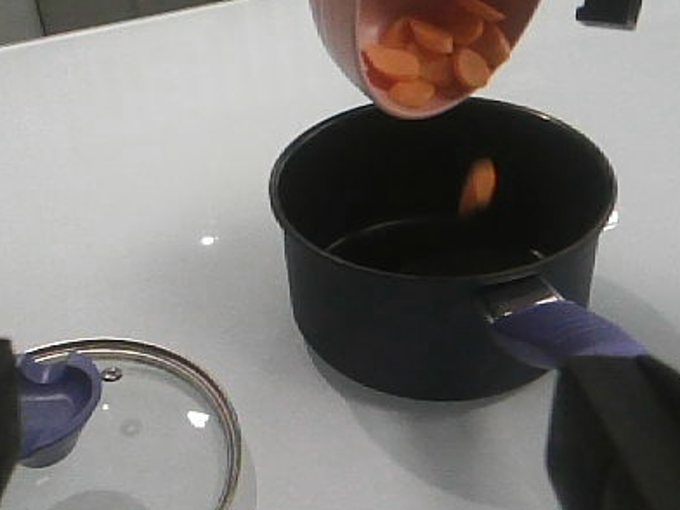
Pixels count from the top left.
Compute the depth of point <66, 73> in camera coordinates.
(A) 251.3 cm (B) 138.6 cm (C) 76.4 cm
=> (C) 76.4 cm
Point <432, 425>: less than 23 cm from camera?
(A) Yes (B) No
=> (B) No
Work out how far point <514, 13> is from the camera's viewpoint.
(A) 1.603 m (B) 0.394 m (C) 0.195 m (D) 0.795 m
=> (B) 0.394 m
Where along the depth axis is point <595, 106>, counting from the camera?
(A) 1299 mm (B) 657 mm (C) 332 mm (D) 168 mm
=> (B) 657 mm
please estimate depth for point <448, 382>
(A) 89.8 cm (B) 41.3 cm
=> (B) 41.3 cm
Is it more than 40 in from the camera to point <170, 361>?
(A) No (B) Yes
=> (A) No
